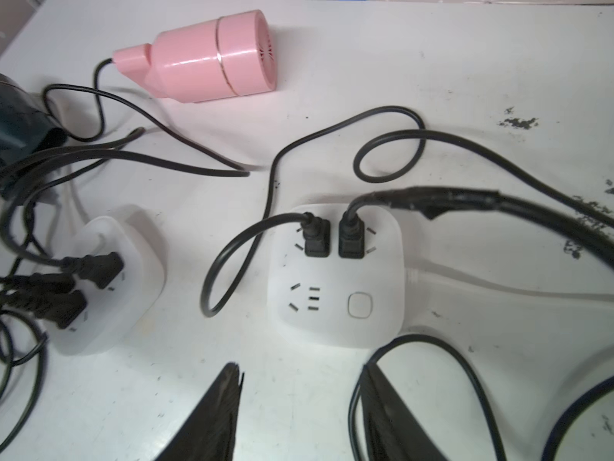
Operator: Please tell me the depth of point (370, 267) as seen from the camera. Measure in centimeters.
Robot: 18.5 centimeters
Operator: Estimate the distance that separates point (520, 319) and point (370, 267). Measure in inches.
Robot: 4.4 inches
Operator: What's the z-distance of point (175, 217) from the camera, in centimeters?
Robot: 26.2 centimeters
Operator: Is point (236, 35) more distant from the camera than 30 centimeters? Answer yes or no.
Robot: No
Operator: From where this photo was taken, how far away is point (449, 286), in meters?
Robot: 0.201 meters
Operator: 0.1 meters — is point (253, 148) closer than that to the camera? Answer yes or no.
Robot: No
